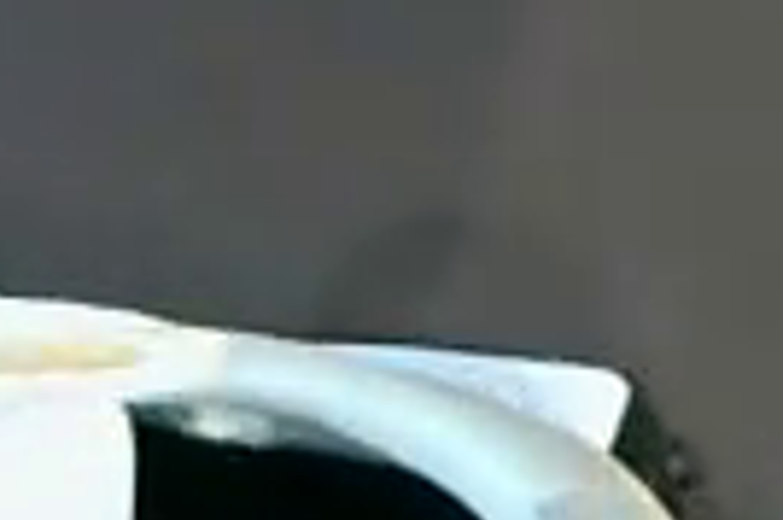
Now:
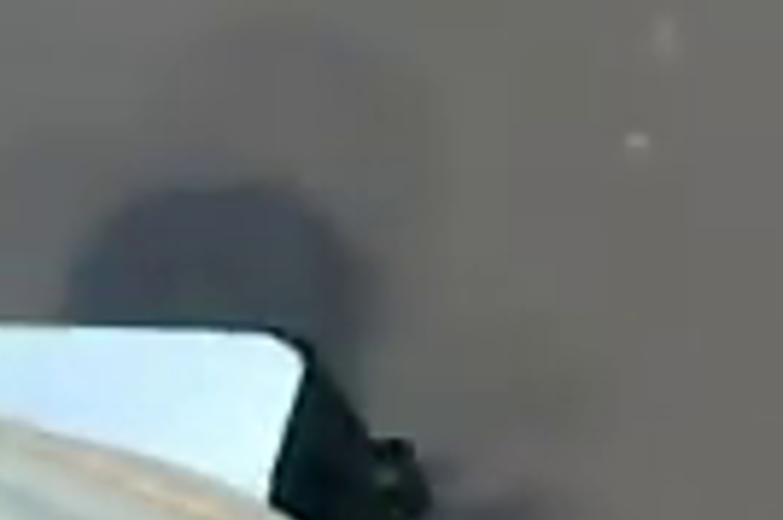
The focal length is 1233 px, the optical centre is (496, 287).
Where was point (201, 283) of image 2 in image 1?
out of view
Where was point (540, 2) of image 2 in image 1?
out of view
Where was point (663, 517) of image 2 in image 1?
out of view
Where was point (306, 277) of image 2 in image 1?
out of view
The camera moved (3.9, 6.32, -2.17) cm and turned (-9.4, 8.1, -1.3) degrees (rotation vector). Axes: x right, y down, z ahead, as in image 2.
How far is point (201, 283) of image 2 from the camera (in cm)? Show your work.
In image 1: out of view, so can't triangulate
Depth ≈ 28.2 cm
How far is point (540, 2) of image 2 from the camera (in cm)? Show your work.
In image 1: out of view, so can't triangulate
Depth ≈ 29.0 cm
